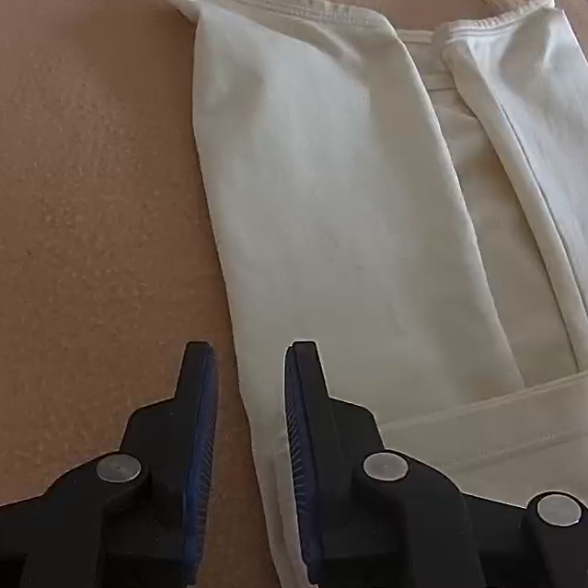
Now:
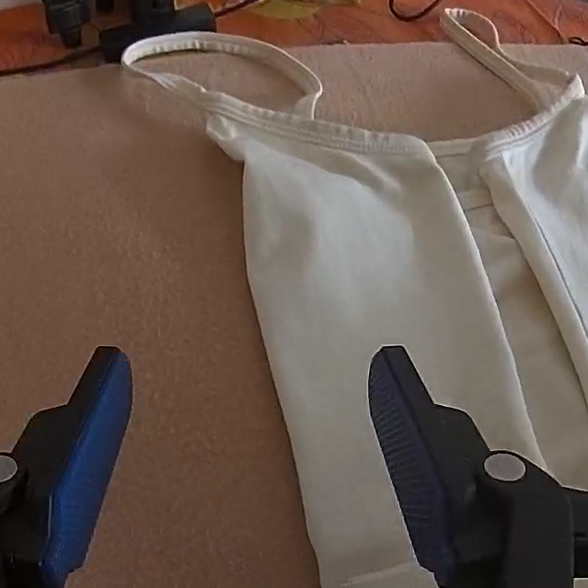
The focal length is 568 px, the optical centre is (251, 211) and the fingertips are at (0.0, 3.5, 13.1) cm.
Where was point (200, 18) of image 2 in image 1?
out of view
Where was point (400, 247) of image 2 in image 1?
[356, 110]
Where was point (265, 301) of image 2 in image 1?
[209, 147]
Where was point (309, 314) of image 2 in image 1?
[255, 161]
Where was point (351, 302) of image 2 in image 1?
[300, 153]
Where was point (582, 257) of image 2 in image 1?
[547, 147]
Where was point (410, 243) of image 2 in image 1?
[367, 108]
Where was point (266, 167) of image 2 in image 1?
[221, 25]
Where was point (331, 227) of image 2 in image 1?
[284, 82]
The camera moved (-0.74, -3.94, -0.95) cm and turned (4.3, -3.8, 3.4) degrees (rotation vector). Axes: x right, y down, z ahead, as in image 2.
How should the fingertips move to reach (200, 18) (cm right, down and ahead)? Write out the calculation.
In image 1: out of view, so can't triangulate
Depth ~ 32.1 cm
Right of the camera ~ -3.0 cm
Down from the camera ~ -11.4 cm
From the fingertips = (right, down, depth) - fingertips = (-3.0, -11.4, 32.1) - (0.0, 3.5, 13.1) = (-3.0, -14.9, 19.0) cm
Between the fingers? no
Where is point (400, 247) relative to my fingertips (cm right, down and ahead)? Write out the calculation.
In image 1: (356, 110)
Lens distortion: small
With the camera's turn undone = (356, 110) rotated by (-4.3, 3.8, -3.4) degrees = (389, 145)
Disparity in y = 145 - 247 = -102 px
Pixels from centre = 145 - 211 = -66 px
Depth = (focal length * move down - pixels from centre * move ahead) / disparity = (568 * (-3.94) - (-66) * (-0.95)) / (-102) = (-2237.92 - 62.7) / (-102) = -2300.62 / (-102) = 22.6 cm
Right of the camera ~ 6.1 cm
Down from the camera ~ 1.5 cm
From the fingertips = (right, down, depth) - fingertips = (6.1, 1.5, 22.6) - (0.0, 3.5, 13.1) = (6.1, -2.0, 9.5) cm
Between the fingers? no
